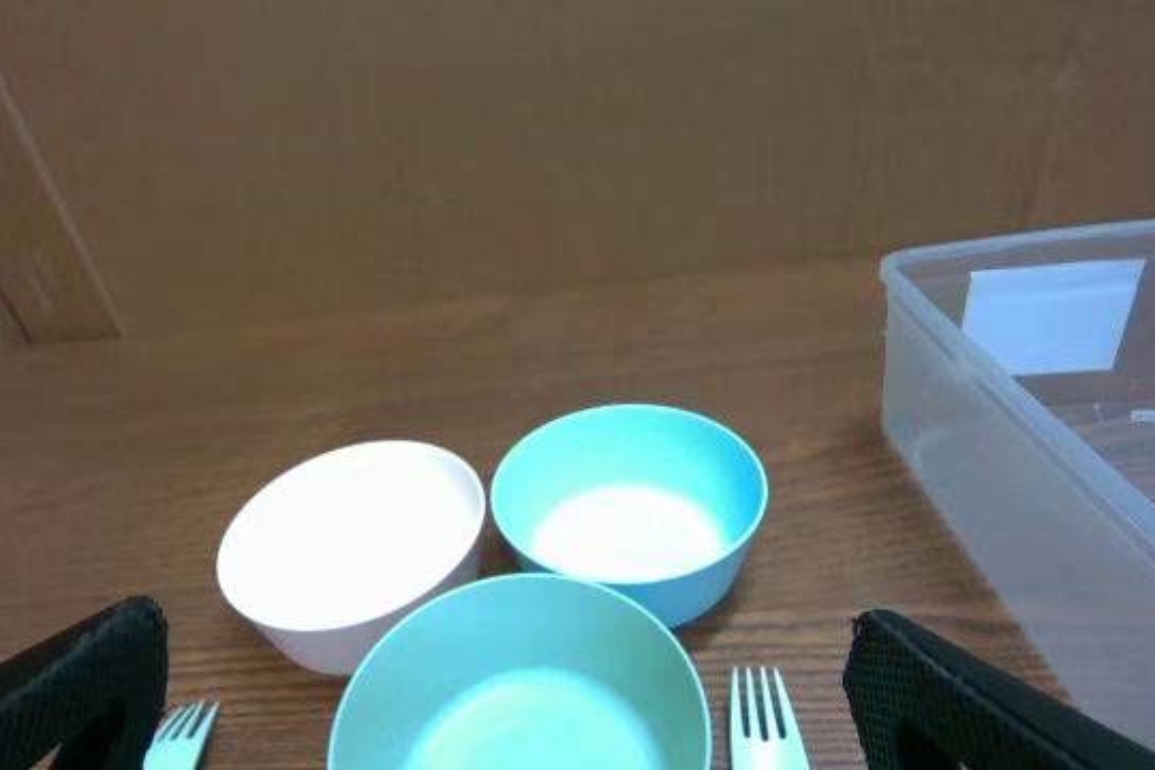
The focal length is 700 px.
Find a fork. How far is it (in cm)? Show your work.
Location: (764, 726)
Endpoints: (730, 718), (794, 718)
Span in pixels = 794 - 730 = 64 px
True span ≈ 2.2 cm
Distance from the camera = focal length × true span / span in pixels = 700 × 2.2 / 64 = 24.1 cm
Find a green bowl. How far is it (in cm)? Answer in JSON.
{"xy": [527, 674], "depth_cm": 27.3}
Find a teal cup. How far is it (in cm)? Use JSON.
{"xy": [632, 484], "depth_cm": 37.0}
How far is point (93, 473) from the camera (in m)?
0.464
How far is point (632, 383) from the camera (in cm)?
46.3
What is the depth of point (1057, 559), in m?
0.249
